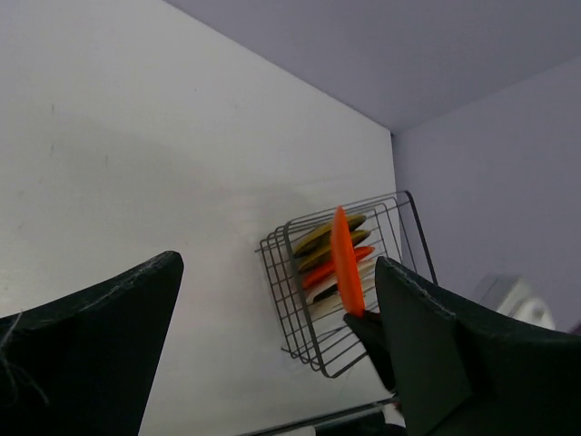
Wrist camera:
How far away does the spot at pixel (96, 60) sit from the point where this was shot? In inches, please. 20.0 in.
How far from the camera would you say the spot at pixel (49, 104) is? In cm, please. 45.5 cm.
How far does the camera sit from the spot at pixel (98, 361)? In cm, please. 8.8 cm.
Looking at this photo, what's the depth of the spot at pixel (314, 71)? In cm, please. 79.5 cm.
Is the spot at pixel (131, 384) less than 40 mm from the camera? No.
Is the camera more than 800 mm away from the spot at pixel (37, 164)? No.
